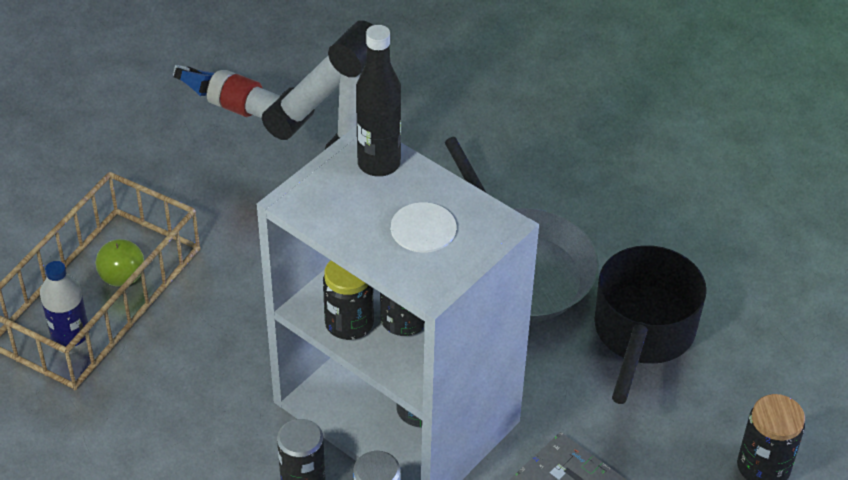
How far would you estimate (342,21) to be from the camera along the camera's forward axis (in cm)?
314.4

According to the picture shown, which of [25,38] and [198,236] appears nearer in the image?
[198,236]

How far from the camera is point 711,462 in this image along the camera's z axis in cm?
246.0

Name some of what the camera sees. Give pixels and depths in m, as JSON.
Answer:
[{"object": "bottle", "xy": [63, 306], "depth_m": 2.500}]

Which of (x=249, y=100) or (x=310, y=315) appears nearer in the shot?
(x=310, y=315)

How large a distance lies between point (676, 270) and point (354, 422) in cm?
58.6

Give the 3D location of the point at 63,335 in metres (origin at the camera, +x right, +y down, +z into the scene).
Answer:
(-0.563, 0.149, 2.549)

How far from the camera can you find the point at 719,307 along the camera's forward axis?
2668mm

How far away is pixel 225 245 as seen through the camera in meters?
2.744

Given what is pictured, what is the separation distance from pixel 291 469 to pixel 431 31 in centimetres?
109.2

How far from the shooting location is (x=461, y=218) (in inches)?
86.04

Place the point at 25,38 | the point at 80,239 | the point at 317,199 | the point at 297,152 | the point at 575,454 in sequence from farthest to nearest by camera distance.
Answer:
the point at 25,38 > the point at 297,152 > the point at 80,239 > the point at 575,454 > the point at 317,199

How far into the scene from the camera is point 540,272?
2708mm

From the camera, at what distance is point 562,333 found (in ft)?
8.614

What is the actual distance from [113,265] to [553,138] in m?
0.824

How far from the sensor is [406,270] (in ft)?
6.959

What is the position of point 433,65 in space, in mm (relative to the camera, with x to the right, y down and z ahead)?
(18, -327, 3061)

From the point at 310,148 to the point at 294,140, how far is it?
36mm
